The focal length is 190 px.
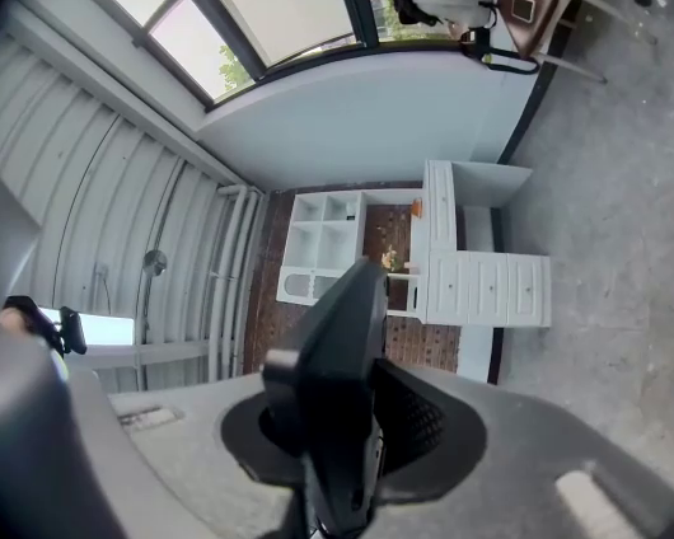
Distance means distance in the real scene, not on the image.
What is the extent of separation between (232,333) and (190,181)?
66.30 inches

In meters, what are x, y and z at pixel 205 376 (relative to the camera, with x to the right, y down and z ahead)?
(-1.585, 1.272, 1.907)

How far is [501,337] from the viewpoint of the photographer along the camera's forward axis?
118.5cm

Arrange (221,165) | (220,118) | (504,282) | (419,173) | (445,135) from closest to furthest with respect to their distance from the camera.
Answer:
(504,282)
(445,135)
(220,118)
(419,173)
(221,165)

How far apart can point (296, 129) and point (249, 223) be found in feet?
3.73

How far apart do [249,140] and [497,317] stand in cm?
224.7

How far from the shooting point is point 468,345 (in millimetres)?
1296

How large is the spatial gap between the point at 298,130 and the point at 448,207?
4.154ft

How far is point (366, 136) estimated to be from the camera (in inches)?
50.46

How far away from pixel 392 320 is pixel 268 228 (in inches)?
68.28

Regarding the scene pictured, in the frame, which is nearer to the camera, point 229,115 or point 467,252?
point 467,252

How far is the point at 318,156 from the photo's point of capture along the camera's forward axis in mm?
1611

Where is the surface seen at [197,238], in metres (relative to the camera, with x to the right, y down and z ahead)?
(-1.516, -0.326, 1.848)

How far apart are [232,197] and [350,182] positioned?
1.47m

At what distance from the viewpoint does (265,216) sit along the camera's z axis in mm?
2298

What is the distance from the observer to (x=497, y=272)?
2.634 ft

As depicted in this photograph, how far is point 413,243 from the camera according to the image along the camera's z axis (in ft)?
5.08

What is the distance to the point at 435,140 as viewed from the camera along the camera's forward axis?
115.3 cm

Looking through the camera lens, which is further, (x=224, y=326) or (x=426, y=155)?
(x=224, y=326)

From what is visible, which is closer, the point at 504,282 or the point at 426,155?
the point at 504,282

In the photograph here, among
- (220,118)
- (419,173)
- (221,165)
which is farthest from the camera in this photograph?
(221,165)

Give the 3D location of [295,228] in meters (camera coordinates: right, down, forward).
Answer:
(-0.393, -0.388, 1.772)

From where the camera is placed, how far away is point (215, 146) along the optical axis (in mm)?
1539
